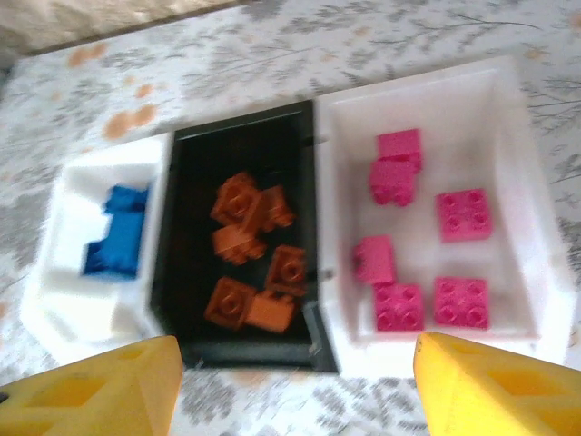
### Quick one: fingertip distance to the trays at <521, 304>? In centimeters, please.
18.2 centimeters

